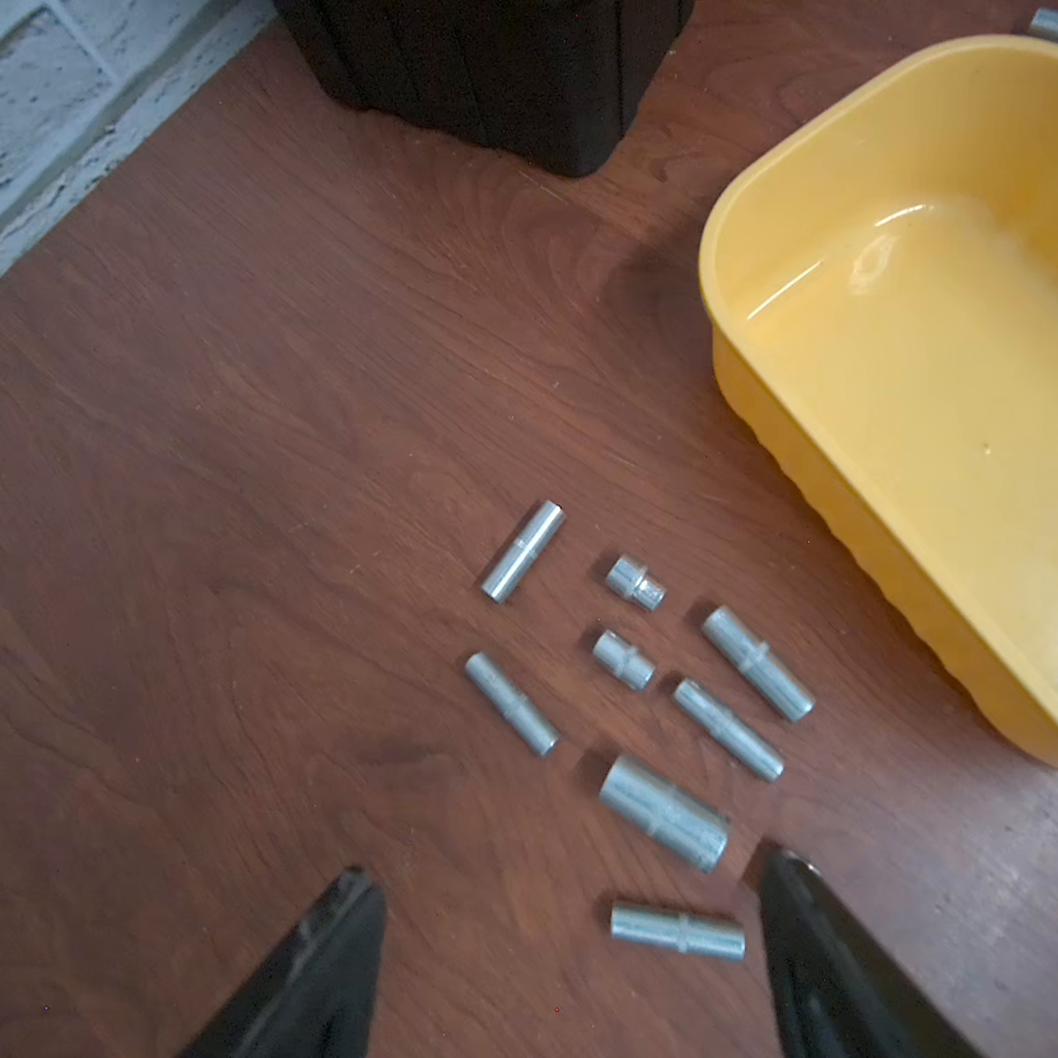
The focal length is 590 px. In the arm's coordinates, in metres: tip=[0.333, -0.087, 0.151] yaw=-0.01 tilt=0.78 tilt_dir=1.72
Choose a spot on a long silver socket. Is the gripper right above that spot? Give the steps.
Long silver socket: pixel (640, 795)
Going straight down, the gripper lands at: (636, 797)
Error right in the picture ≈ 0.001 m
Error up in the picture ≈ 0.001 m
Picture right, in the arm's axes = (cos(yaw), sin(yaw)) = (cos(-0.01), sin(-0.01)) = (1.000, -0.010)
Picture up, in the arm's axes = (-sin(yaw), cos(yaw)) = (0.010, 1.000)
Move = error right × picture right + error up × picture up = 0.001 × (1.000, -0.010) + 0.001 × (0.010, 1.000) = (0.001, 0.001) m
Goal = tip + move = (0.333, -0.087) + (0.001, 0.001) = (0.334, -0.086) m
Length of the move = √(0.001² + 0.001²) = 0.001 m
Lined up (within 0.02 m)? 0.001 < 0.02, so yes
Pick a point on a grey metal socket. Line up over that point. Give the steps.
Grey metal socket: pixel (481, 670)
Going straight down, the gripper lands at: (636, 797)
Error right in the picture ≈ -0.063 m
Error up in the picture ≈ 0.044 m
Picture right, in the arm's axes = (cos(yaw), sin(yaw)) = (cos(-0.01), sin(-0.01)) = (1.000, -0.010)
Picture up, in the arm's axes = (-sin(yaw), cos(yaw)) = (0.010, 1.000)
Move = error right × picture right + error up × picture up = -0.063 × (1.000, -0.010) + 0.044 × (0.010, 1.000) = (-0.063, 0.045) m
Goal = tip + move = (0.333, -0.087) + (-0.063, 0.045) = (0.270, -0.042) m
Length of the move = √((-0.063)² + 0.045²) = 0.077 m
Lined up to begin with (within 0.02 m)? 0.077 ≥ 0.02, so no
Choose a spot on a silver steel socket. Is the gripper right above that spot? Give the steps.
Silver steel socket: pixel (517, 560)
Going straight down, the gripper lands at: (636, 797)
Error right in the picture ≈ -0.050 m
Error up in the picture ≈ 0.088 m
Picture right, in the arm's axes = (cos(yaw), sin(yaw)) = (cos(-0.01), sin(-0.01)) = (1.000, -0.010)
Picture up, in the arm's axes = (-sin(yaw), cos(yaw)) = (0.010, 1.000)
Move = error right × picture right + error up × picture up = -0.050 × (1.000, -0.010) + 0.088 × (0.010, 1.000) = (-0.049, 0.088) m
Goal = tip + move = (0.333, -0.087) + (-0.049, 0.088) = (0.284, 0.001) m
Length of the move = √((-0.049)² + 0.088²) = 0.101 m
Lined up (within 0.02 m)? 0.101 ≥ 0.02, so no
